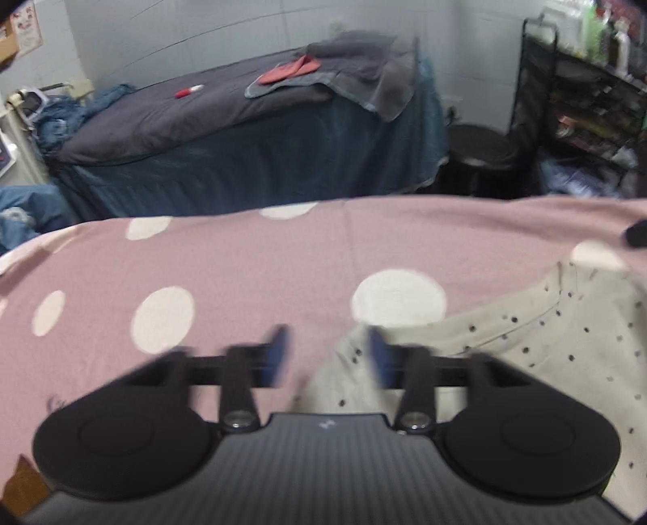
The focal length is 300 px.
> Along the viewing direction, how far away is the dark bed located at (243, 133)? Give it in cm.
Roughly 63.9 cm from the viewpoint.
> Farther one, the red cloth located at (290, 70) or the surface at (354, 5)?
The more distant is the surface at (354, 5).
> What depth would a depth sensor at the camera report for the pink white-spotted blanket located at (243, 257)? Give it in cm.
Its depth is about 27.2 cm.
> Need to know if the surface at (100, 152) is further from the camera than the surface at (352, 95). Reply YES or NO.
YES
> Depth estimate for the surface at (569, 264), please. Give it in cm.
I'd estimate 19.7 cm.
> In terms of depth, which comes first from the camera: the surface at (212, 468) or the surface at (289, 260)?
The closer one is the surface at (212, 468).
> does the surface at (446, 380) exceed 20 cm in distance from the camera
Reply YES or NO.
NO
